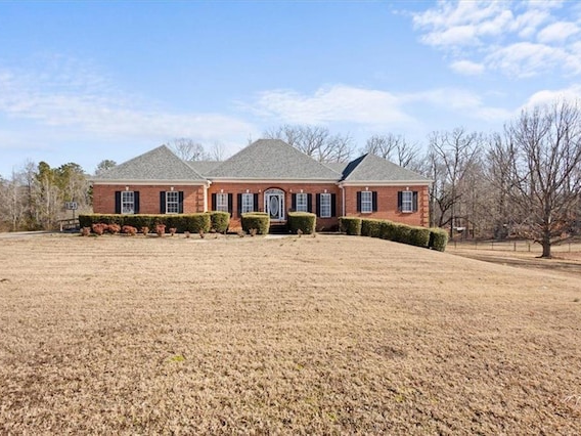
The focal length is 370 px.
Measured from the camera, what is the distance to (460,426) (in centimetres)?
352

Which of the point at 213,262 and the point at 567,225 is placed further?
the point at 567,225

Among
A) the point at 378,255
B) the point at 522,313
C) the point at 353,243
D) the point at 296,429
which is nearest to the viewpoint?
the point at 296,429

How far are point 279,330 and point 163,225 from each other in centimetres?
1524

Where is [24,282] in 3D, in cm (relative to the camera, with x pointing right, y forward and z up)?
(-625, 858, -152)

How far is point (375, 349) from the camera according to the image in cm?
518

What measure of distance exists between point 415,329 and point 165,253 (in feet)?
32.6

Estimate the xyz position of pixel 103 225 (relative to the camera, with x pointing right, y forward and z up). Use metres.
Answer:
(-9.58, 18.87, -0.40)

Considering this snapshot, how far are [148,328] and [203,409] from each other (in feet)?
8.24

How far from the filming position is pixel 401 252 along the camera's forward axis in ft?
49.5

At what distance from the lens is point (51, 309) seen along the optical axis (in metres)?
6.56

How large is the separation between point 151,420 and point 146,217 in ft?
58.9

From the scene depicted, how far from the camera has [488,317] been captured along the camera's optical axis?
22.8 ft

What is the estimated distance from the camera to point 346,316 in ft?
21.5

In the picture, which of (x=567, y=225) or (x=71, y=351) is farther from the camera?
(x=567, y=225)

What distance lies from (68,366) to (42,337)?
1.28 metres

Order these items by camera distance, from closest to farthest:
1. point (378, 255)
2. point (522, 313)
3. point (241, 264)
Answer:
point (522, 313), point (241, 264), point (378, 255)

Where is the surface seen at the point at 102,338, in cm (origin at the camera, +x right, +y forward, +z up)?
(-269, 528, -173)

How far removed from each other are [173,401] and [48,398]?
1260mm

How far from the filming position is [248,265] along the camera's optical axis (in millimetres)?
11041

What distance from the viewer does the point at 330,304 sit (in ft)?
23.9

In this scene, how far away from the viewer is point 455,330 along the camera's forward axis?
6.14m

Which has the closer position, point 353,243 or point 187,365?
point 187,365
